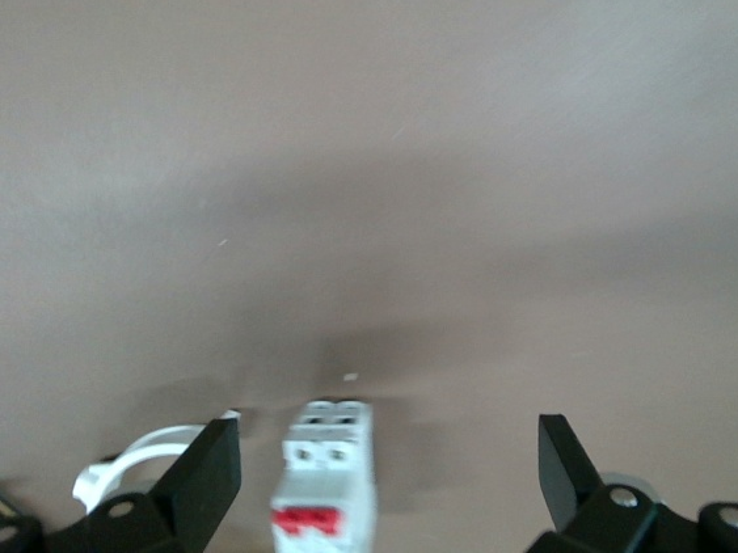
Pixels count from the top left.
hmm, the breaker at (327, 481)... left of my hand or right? Left
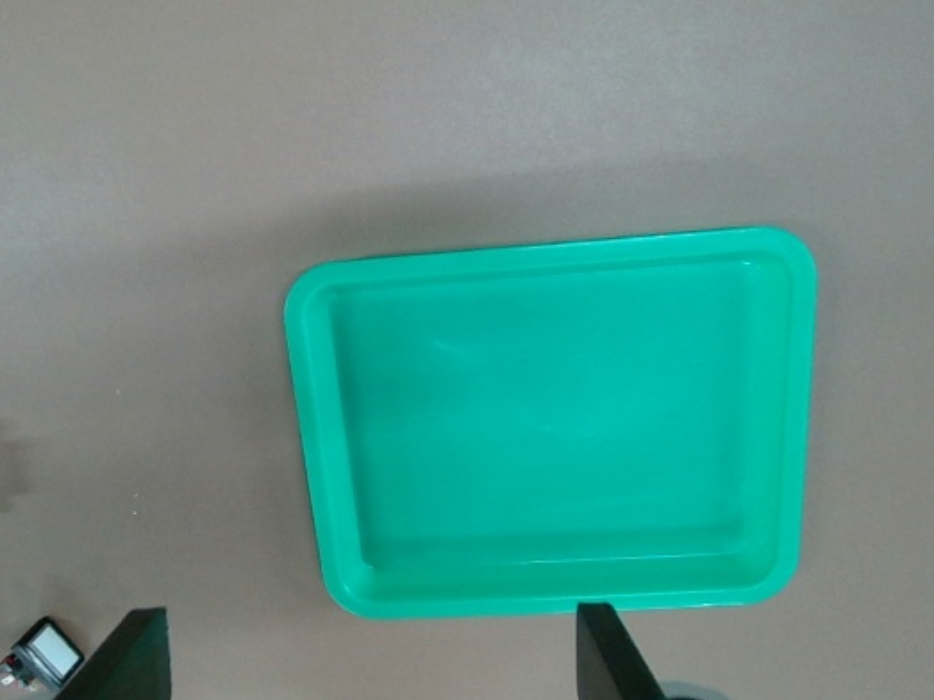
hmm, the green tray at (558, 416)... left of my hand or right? Right
